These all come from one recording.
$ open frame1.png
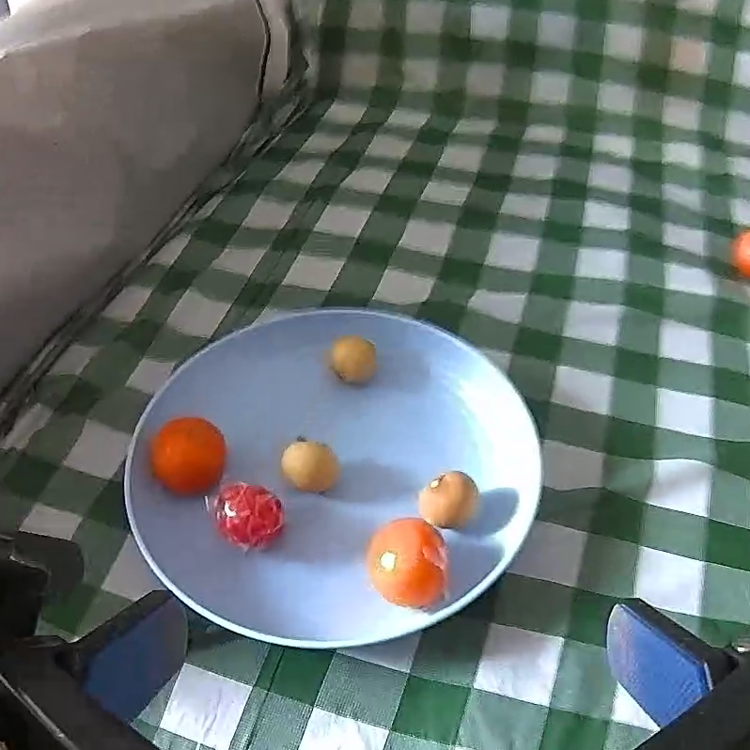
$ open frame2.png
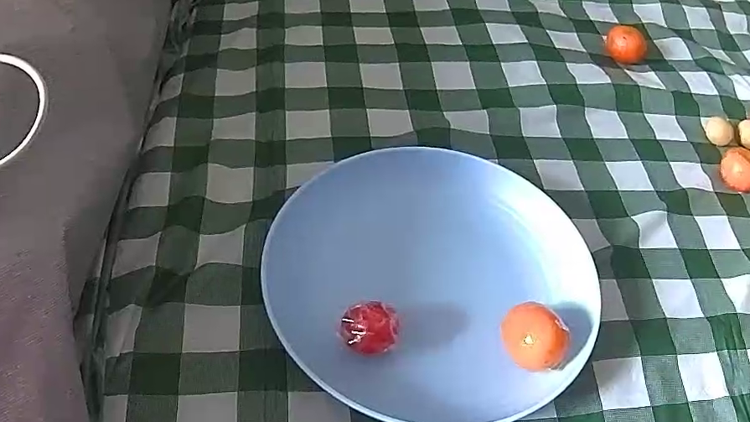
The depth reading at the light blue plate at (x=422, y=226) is 0.38m.
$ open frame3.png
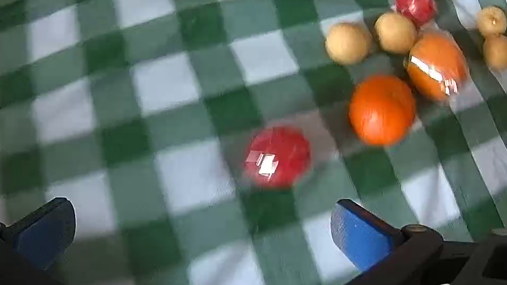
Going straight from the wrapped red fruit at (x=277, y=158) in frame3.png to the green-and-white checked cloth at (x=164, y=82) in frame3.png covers 0.08m.
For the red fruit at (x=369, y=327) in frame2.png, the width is 0.03m.
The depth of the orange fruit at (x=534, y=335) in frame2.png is 0.31m.
